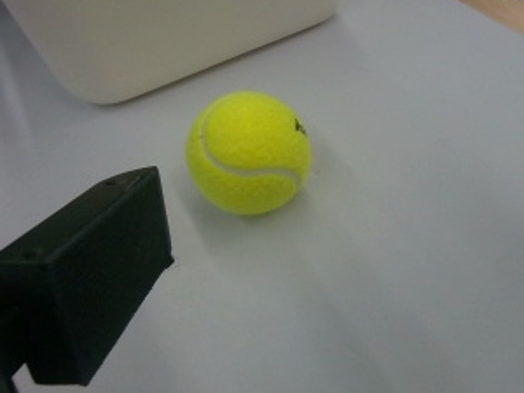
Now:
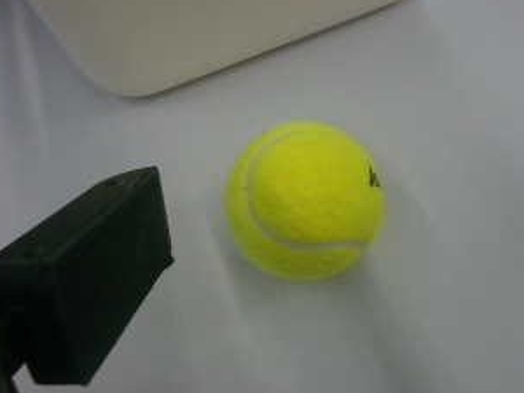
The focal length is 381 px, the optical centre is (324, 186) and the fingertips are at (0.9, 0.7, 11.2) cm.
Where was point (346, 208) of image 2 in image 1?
[278, 142]
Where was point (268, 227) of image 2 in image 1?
[219, 160]
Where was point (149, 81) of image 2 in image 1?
[120, 87]
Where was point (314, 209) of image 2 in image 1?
[253, 142]
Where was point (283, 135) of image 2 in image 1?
[228, 98]
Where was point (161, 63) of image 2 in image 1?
[129, 72]
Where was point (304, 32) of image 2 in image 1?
[248, 47]
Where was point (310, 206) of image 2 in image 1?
[249, 140]
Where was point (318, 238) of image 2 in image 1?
[258, 164]
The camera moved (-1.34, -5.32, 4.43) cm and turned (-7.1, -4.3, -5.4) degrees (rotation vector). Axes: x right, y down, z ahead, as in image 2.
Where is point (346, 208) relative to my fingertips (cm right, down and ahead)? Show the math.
Same point in image 1: (278, 142)
Lens distortion: small
Corrected for the turn = (278, 142) rotated by (7.1, 4.3, 5.4) degrees = (313, 91)
Disparity in y = 91 − 208 = -117 px
Pixels from centre = 91 − 186 = -95 px
Depth = (focal length × move down − pixels from centre × move ahead) / disparity = (381 × (-5.32) − (-95) × 4.43) / (-117) = (-2026.92 − (-420.85)) / (-117) = -1606.07 / (-117) = 13.7 cm
Right of the camera = (x − centre x) × depth / focal length = (346 − 324) × 13.7 / 381 = 0.8 cm
Down from the camera = (y − centre y) × depth / focal length = (208 − 186) × 13.7 / 381 = 0.8 cm
From the fingertips = (right, down, depth) − fingertips = (0.8, 0.8, 13.7) − (0.9, 0.7, 11.2) = (-0.1, 0.1, 2.5) cm
Between the fingers? no
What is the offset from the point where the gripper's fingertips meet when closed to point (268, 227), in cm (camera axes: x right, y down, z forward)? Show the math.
Same point in image 1: (219, 160)
Lens distortion: small
Corrected for the turn = (219, 160) rotated by (7.1, 4.3, 5.4) degrees = (253, 104)
Disparity in y = 104 − 227 = -123 px
Pixels from centre = 104 − 186 = -82 px
Depth = (focal length × move down − pixels from centre × move ahead) / disparity = (381 × (-5.32) − (-82) × 4.43) / (-123) = (-2026.92 − (-363.26)) / (-123) = -1663.66 / (-123) = 13.5 cm
Right of the camera = (x − centre x) × depth / focal length = (268 − 324) × 13.5 / 381 = -2.0 cm
Down from the camera = (y − centre y) × depth / focal length = (227 − 186) × 13.5 / 381 = 1.5 cm
From the fingertips = (right, down, depth) − fingertips = (-2.0, 1.5, 13.5) − (0.9, 0.7, 11.2) = (-2.9, 0.8, 2.3) cm
Between the fingers? no
